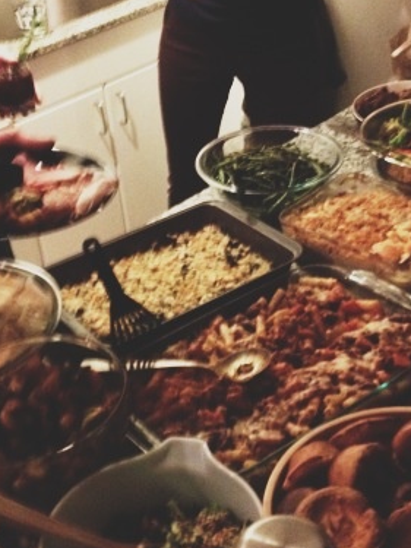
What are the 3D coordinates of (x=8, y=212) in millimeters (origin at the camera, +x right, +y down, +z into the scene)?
(-319, -99, 1421)

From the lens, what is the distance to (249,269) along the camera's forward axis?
5.00 feet

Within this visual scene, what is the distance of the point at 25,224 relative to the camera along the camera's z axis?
1384mm

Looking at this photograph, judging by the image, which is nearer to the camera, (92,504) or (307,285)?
(92,504)

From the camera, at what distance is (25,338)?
47.8 inches

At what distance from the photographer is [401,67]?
252cm

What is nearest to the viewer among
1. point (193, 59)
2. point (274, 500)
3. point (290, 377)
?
point (274, 500)

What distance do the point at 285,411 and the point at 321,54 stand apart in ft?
5.64

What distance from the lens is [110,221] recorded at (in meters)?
3.41

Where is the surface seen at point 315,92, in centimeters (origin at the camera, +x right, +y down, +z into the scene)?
(33, -55, 266)

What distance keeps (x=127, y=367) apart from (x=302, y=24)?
5.13 ft

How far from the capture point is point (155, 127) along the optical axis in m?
3.40

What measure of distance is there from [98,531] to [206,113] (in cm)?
177

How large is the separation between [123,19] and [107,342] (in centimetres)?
204

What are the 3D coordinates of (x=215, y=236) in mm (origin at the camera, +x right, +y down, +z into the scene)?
(19, -71, 1634)

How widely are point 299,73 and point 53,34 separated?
925 millimetres

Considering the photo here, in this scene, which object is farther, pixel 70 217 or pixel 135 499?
pixel 70 217

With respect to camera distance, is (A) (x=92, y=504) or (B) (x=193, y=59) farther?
(B) (x=193, y=59)

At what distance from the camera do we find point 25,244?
3086 millimetres

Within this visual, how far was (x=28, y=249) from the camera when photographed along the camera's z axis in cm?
311

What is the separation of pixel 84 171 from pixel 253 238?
1.06 ft

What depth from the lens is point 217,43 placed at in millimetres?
2480

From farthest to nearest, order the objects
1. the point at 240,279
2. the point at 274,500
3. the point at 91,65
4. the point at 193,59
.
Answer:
the point at 91,65 > the point at 193,59 > the point at 240,279 > the point at 274,500
